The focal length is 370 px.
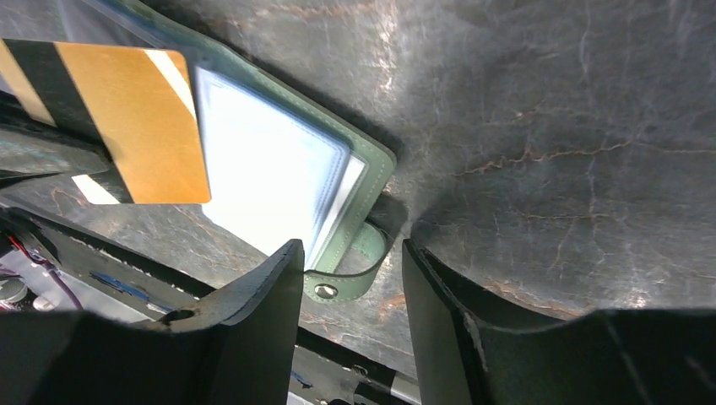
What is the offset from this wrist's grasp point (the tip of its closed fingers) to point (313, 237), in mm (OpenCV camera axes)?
(-18, -2, 15)

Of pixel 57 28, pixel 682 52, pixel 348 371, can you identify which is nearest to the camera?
pixel 682 52

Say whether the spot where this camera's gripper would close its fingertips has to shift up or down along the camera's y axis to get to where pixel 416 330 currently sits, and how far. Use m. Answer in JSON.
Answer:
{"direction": "down", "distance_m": 0.022}

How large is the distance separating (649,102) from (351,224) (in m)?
0.103

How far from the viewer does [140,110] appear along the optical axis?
132 mm

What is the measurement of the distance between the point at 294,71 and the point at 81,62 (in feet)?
0.216

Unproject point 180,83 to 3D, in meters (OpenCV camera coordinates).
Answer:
(-0.062, -0.042, 0.128)

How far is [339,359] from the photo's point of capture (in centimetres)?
27.2

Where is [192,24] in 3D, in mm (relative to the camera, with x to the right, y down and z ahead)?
(-59, -65, 130)

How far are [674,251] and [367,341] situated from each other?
0.548ft

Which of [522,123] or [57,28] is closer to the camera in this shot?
[522,123]

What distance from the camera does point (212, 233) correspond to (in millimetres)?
229

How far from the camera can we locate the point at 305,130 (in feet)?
0.413

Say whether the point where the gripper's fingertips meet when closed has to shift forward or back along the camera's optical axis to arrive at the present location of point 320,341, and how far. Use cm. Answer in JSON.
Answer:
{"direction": "forward", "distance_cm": 12.5}

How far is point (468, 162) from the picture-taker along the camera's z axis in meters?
0.116

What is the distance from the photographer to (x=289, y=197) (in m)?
0.154

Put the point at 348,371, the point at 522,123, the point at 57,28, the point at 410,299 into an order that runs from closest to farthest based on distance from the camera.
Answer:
the point at 522,123
the point at 410,299
the point at 57,28
the point at 348,371

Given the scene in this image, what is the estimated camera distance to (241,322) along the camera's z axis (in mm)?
68

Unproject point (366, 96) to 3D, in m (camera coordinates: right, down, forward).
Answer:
(0.003, -0.035, 0.117)

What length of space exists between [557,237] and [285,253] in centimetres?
9.0

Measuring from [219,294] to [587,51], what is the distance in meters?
0.104

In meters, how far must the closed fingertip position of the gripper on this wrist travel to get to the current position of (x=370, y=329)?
0.090

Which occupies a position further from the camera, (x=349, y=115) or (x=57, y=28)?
(x=57, y=28)

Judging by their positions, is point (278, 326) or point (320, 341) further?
point (320, 341)

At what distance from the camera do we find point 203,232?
235mm

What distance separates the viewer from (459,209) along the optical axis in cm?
13.0

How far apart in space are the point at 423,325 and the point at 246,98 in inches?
3.72
